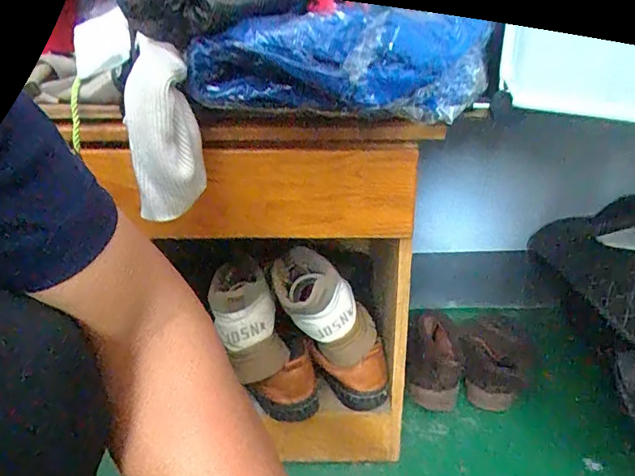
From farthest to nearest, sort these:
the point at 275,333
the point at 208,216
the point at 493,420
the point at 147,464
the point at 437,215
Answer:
the point at 437,215
the point at 493,420
the point at 275,333
the point at 208,216
the point at 147,464

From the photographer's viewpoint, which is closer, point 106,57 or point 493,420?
point 106,57

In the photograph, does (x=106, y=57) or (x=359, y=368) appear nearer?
(x=106, y=57)

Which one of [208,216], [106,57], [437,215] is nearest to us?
[106,57]

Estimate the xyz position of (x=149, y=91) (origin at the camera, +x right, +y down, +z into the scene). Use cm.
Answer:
(-14.2, -12.4, 40.7)

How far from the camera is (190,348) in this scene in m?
0.288

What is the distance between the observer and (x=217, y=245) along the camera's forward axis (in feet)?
2.146

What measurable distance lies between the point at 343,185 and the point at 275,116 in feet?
0.351

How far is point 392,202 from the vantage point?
568 mm

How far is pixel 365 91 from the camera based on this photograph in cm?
39.7

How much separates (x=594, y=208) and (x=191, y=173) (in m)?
0.804

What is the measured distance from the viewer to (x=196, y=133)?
463 mm

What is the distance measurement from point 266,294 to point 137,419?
0.384 m

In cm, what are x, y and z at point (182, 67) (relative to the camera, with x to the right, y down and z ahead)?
(-12.1, -15.2, 43.0)

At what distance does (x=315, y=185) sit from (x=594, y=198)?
0.611m

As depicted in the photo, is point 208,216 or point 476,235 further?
point 476,235

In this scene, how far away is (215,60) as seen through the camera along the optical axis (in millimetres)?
416

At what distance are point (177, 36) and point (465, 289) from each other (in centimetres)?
84.5

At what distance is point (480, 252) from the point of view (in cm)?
101.7

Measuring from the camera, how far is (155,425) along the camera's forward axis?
27.3 cm

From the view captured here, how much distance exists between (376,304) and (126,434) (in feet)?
1.389

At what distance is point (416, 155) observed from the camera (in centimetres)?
52.0

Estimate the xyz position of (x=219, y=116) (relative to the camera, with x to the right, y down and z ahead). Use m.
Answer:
(-0.096, -0.118, 0.468)
